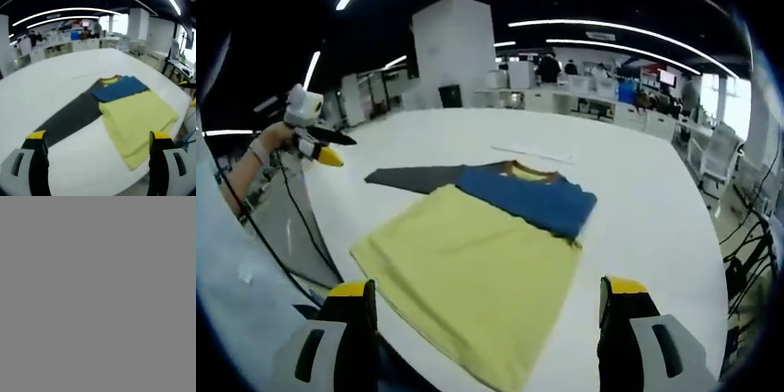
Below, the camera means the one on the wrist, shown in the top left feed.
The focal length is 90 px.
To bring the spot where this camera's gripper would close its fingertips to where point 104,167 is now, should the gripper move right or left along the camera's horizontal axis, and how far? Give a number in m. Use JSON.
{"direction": "right", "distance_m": 0.022}

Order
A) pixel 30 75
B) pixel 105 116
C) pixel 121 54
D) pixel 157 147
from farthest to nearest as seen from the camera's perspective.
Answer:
pixel 121 54 > pixel 30 75 > pixel 105 116 > pixel 157 147

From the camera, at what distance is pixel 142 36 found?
9.840ft

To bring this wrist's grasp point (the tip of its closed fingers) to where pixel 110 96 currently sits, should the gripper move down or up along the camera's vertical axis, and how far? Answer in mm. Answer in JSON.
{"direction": "up", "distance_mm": 54}

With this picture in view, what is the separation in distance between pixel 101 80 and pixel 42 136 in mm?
432

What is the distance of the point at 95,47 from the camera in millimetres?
2223

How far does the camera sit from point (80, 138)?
0.840ft

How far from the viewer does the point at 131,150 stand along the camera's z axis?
0.223m

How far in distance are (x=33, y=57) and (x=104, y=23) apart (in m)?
5.520

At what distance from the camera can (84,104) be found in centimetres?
35.9

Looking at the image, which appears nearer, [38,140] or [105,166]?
[38,140]

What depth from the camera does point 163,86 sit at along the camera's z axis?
1.591 ft

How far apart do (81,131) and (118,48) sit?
2.315 m

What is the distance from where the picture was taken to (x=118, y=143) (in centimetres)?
24.6

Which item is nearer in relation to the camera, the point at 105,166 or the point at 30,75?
the point at 105,166

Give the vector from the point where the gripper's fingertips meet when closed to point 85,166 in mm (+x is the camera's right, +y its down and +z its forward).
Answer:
(-34, 149, 66)

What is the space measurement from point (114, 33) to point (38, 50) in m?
3.800

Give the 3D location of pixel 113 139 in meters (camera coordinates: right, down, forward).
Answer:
(0.049, 0.135, 0.256)

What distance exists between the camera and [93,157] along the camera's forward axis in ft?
0.698

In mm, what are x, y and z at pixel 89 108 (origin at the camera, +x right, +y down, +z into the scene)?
(-34, 42, 346)

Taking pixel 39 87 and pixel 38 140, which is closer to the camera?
pixel 38 140

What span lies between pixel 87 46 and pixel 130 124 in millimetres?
2403

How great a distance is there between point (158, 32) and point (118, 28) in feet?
8.714

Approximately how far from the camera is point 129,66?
66.8 cm

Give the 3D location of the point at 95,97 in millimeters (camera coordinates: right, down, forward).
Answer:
(-12, -3, 388)

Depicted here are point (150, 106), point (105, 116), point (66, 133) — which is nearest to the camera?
point (66, 133)

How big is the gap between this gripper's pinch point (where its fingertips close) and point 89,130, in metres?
0.169
